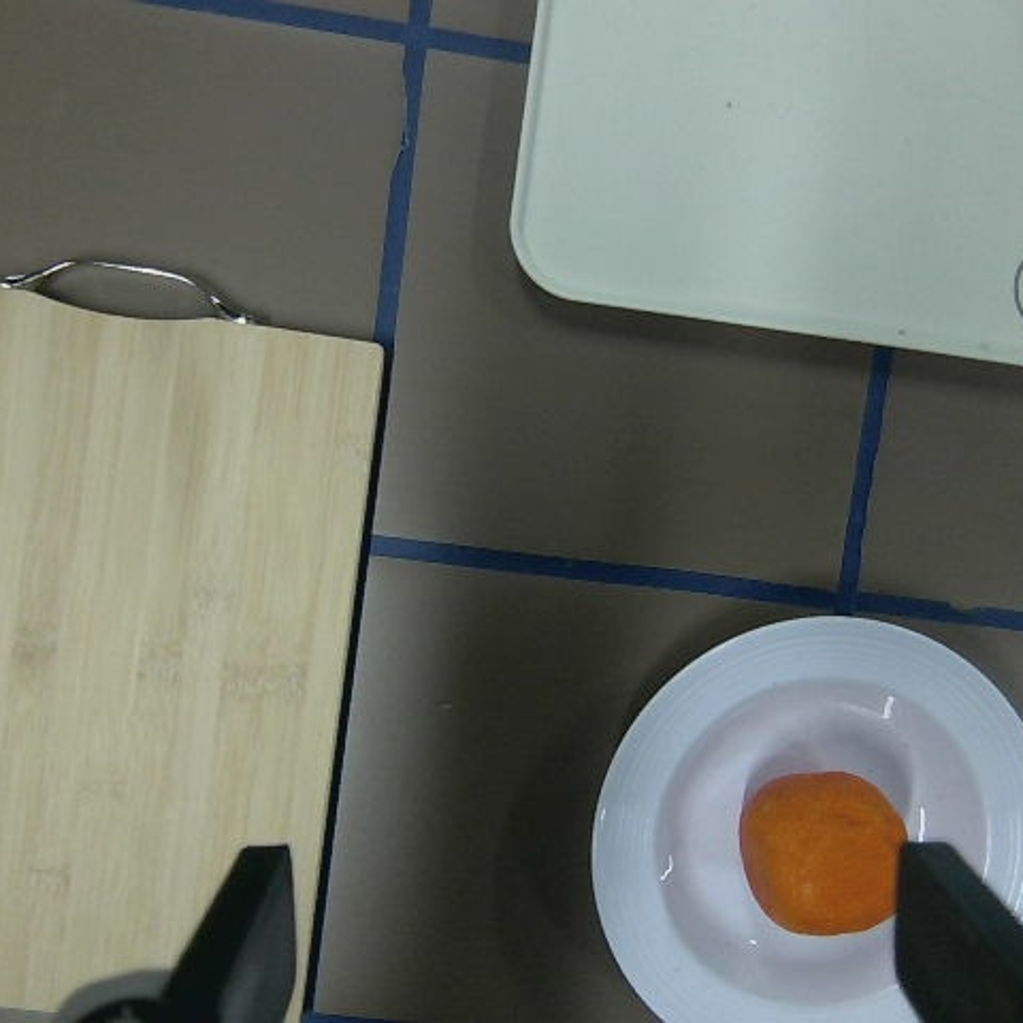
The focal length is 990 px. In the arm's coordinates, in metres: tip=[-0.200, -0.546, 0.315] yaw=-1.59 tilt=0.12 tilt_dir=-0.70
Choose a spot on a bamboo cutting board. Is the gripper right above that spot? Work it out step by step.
Bamboo cutting board: at (92, 516)
Going straight down, the gripper lands at: (491, 619)
Gap right in the picture ≈ -0.183 m
Gap up in the picture ≈ 0.054 m
Picture right, in the arm's axes = (cos(yaw), sin(yaw)) = (cos(-1.59), sin(-1.59)) = (-0.019, -1.000)
Picture up, in the arm's axes = (-sin(yaw), cos(yaw)) = (1.000, -0.019)
Move = gap right * picture right + gap up * picture up = -0.183 * (-0.019, -1.000) + 0.054 * (1.000, -0.019) = (0.057, 0.182) m
New position = tip + move = (-0.200, -0.546) + (0.057, 0.182) = (-0.143, -0.364) m
Length of the move = sqrt(0.057^2 + 0.182^2) = 0.191 m
Lined up (within 0.02 m)? 0.191 >= 0.02, so no
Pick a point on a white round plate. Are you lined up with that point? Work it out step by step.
White round plate: at (866, 697)
Going straight down, the gripper lands at: (491, 619)
Gap right in the picture ≈ 0.178 m
Gap up in the picture ≈ -0.040 m
Picture right, in the arm's axes = (cos(yaw), sin(yaw)) = (cos(-1.59), sin(-1.59)) = (-0.019, -1.000)
Picture up, in the arm's axes = (-sin(yaw), cos(yaw)) = (1.000, -0.019)
Move = gap right * picture right + gap up * picture up = 0.178 * (-0.019, -1.000) + (-0.040) * (1.000, -0.019) = (-0.043, -0.177) m
New position = tip + move = (-0.200, -0.546) + (-0.043, -0.177) = (-0.243, -0.723) m
Length of the move = sqrt((-0.043)^2 + (-0.177)^2) = 0.182 m
Lined up (within 0.02 m)? 0.182 >= 0.02, so no
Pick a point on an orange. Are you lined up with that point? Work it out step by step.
Orange: at (823, 836)
Going straight down, the gripper lands at: (491, 619)
Gap right in the picture ≈ 0.140 m
Gap up in the picture ≈ -0.090 m
Picture right, in the arm's axes = (cos(yaw), sin(yaw)) = (cos(-1.59), sin(-1.59)) = (-0.019, -1.000)
Picture up, in the arm's axes = (-sin(yaw), cos(yaw)) = (1.000, -0.019)
Move = gap right * picture right + gap up * picture up = 0.140 * (-0.019, -1.000) + (-0.090) * (1.000, -0.019) = (-0.093, -0.138) m
New position = tip + move = (-0.200, -0.546) + (-0.093, -0.138) = (-0.293, -0.684) m
Length of the move = sqrt((-0.093)^2 + (-0.138)^2) = 0.166 m
Lined up (within 0.02 m)? 0.166 >= 0.02, so no
